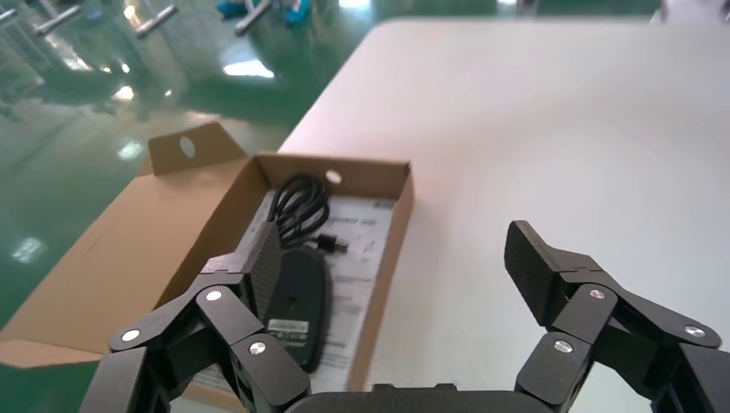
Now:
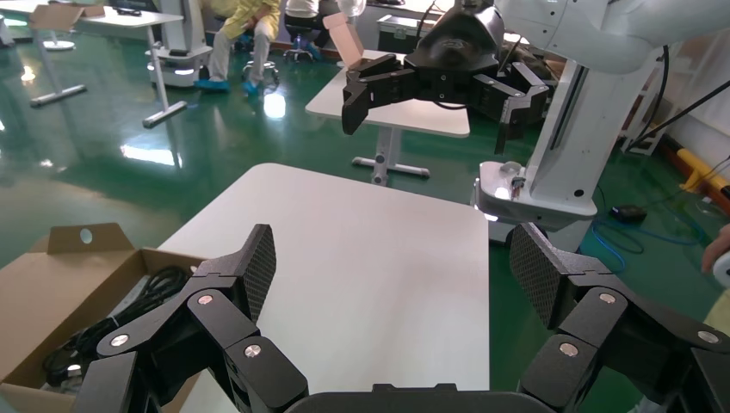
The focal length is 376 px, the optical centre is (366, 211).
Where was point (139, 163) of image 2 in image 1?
[240, 78]
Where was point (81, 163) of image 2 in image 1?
[190, 85]
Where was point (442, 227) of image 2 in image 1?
[709, 64]
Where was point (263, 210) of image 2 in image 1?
[401, 84]
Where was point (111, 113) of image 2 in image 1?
[204, 28]
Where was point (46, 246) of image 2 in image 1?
[150, 166]
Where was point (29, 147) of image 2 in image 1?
[149, 79]
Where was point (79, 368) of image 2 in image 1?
hidden
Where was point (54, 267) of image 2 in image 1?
[162, 191]
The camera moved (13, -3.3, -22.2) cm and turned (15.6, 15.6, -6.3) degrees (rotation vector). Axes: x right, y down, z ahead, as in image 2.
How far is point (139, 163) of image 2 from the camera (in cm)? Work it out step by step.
Match in image 1: (240, 78)
Lens distortion: small
With the camera's turn undone = (240, 78) rotated by (-15.6, -15.6, 6.3) degrees = (136, 157)
Disparity in y = 157 - 163 = -6 px, too small to triangulate
Depth by eye: about 245.1 cm
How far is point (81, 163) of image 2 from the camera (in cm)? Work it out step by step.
Match in image 1: (190, 85)
Lens distortion: small
With the camera's turn undone = (190, 85) rotated by (-15.6, -15.6, 6.3) degrees = (73, 154)
Disparity in y = 154 - 163 = -9 px, too small to triangulate
Depth by eye: about 238.9 cm
